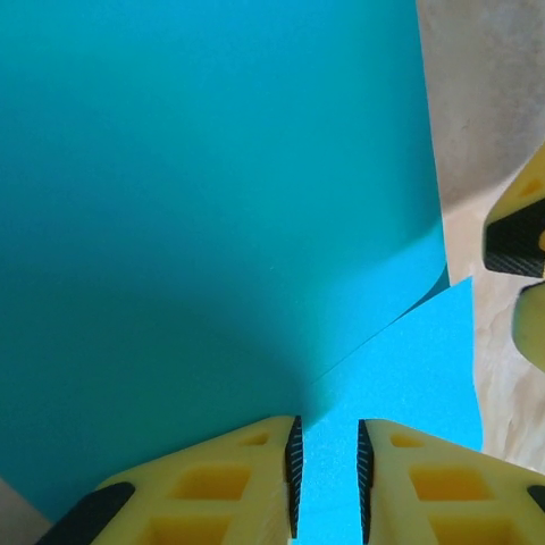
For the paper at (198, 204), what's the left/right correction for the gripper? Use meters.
Should be 0.021 m left.
